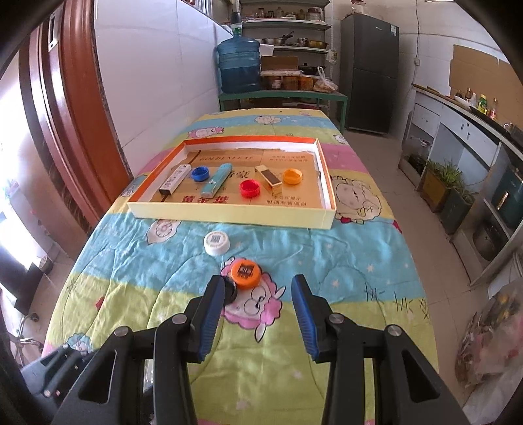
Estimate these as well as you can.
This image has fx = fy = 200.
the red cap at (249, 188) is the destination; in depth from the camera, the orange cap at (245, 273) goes farther
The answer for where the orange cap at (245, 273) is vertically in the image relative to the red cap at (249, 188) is down.
